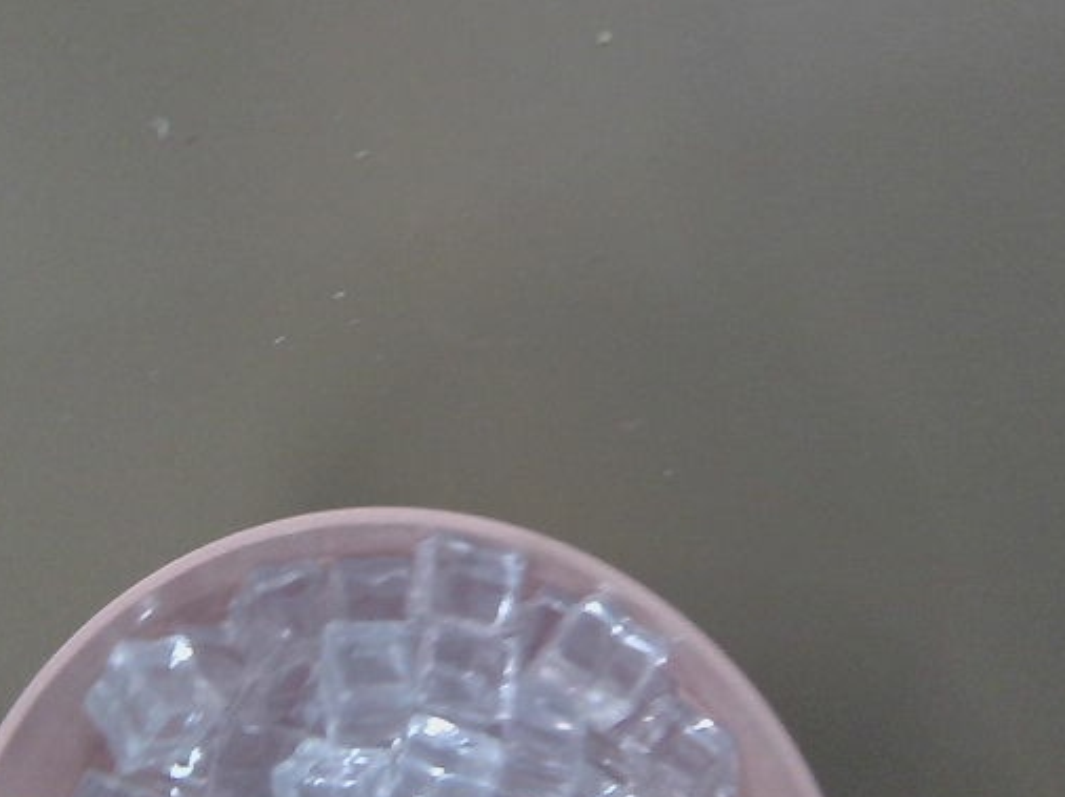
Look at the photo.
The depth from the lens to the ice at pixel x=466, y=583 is twenty-four centimetres.
